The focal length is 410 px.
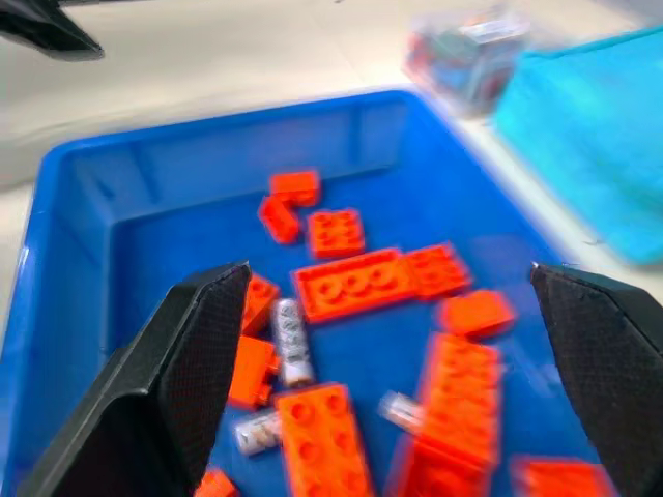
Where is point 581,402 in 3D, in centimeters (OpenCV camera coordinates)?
(5.1, 3.0, 8.0)

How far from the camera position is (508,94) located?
322 mm

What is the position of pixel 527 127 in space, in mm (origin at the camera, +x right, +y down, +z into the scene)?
(154, -92, 310)

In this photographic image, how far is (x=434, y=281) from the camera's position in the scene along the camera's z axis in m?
0.233

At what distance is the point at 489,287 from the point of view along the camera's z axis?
0.761 feet

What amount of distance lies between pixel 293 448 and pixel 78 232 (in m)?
0.164

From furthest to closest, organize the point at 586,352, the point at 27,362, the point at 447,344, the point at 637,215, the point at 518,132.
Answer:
1. the point at 518,132
2. the point at 637,215
3. the point at 447,344
4. the point at 27,362
5. the point at 586,352

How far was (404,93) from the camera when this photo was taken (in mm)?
278

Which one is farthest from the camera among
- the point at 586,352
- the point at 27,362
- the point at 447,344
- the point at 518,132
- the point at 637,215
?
the point at 518,132

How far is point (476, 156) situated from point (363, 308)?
0.344 ft

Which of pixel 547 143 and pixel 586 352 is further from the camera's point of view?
pixel 547 143

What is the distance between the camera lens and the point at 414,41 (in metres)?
0.388

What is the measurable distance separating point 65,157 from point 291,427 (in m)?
0.188

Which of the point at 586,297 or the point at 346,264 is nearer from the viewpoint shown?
the point at 586,297

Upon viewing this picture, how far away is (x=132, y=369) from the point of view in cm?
6.1

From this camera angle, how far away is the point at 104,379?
0.197 feet

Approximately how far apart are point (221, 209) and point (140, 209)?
0.051 m

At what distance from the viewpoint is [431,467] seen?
169 millimetres

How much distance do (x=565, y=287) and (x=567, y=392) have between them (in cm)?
2.2

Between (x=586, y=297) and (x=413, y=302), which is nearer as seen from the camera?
(x=586, y=297)

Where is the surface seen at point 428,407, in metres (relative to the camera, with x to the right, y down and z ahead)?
(0.045, 0.069, 0.178)

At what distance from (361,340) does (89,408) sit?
16.9 cm

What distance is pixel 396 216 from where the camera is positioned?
10.85 inches
